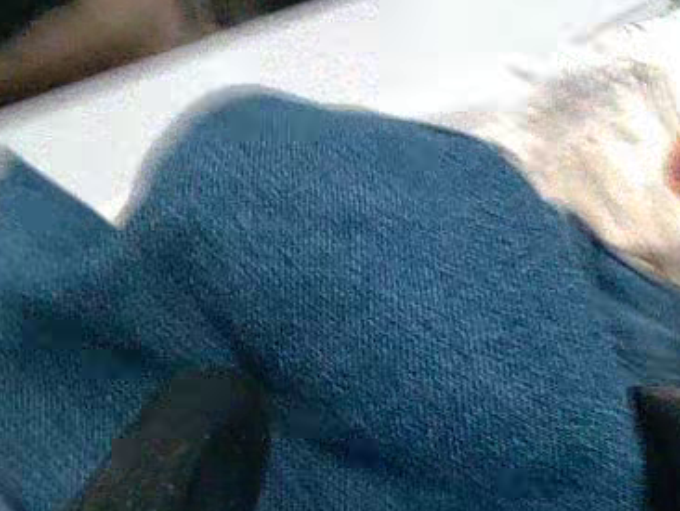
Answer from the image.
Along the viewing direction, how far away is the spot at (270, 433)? about 4.1 inches
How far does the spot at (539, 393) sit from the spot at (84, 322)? about 2.7 inches
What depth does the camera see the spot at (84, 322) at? about 4.6 inches
